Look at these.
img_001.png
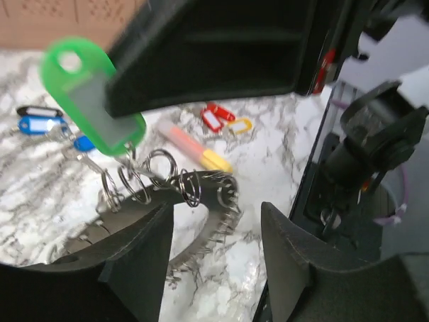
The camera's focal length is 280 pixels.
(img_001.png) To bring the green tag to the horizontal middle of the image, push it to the right.
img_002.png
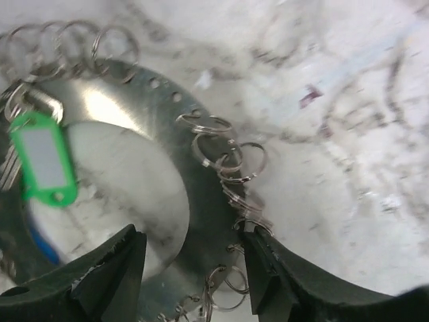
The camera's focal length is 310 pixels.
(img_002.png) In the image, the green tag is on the left.
